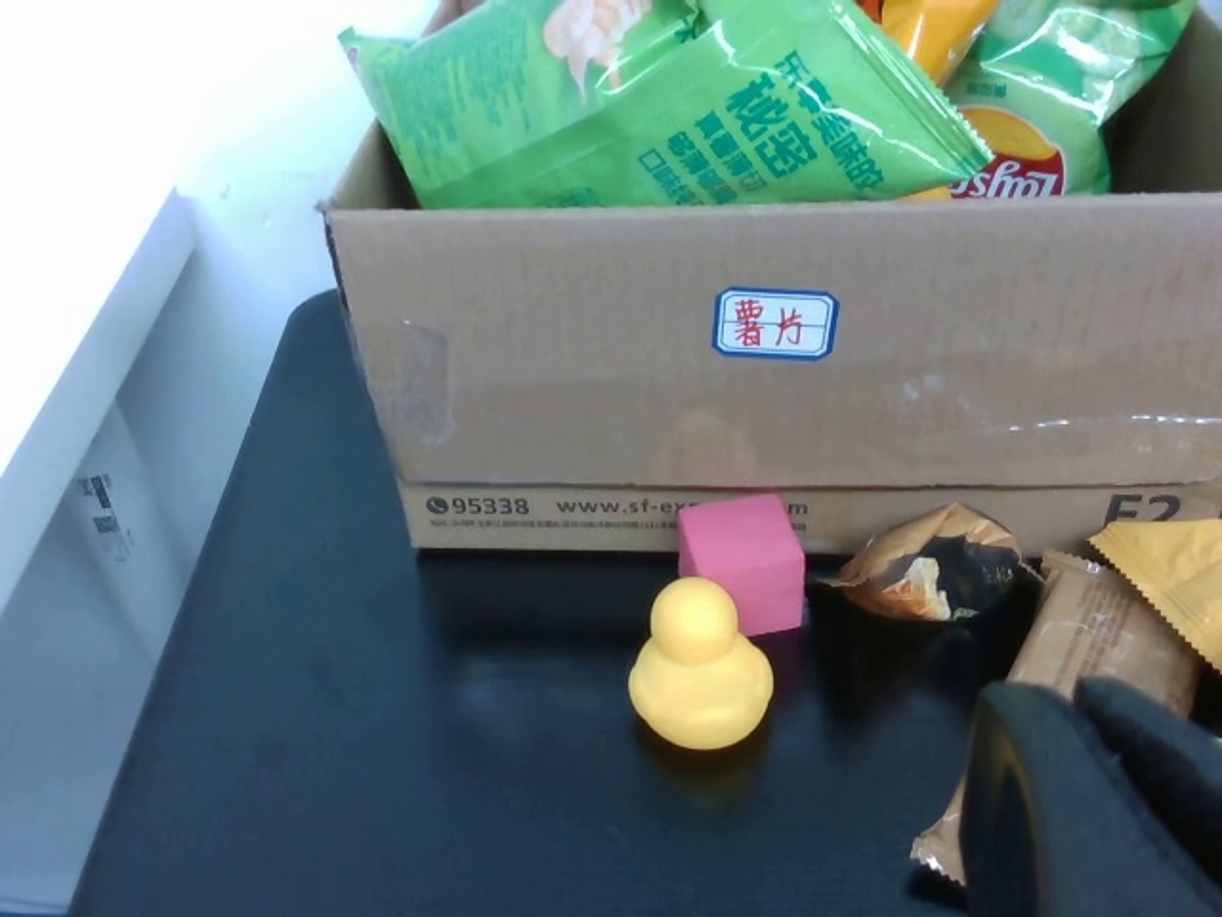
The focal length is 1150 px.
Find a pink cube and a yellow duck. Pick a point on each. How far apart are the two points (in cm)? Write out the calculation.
Pink cube: pixel (736, 543), depth: about 39.2 cm
Yellow duck: pixel (697, 682), depth: about 36.4 cm
Offset across the image: about 4.5 cm
Depth offset = 39.2 - 36.4 = 2.8 cm
Straight-line distance = sqrt(offset across the image^2 + depth offset^2) = sqrt(4.5^2 + 2.8^2) = 5.3 cm
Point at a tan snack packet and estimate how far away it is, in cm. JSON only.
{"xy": [1096, 629], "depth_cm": 37.2}
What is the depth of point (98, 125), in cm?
55.9
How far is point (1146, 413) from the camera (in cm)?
36.9
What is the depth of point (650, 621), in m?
0.378
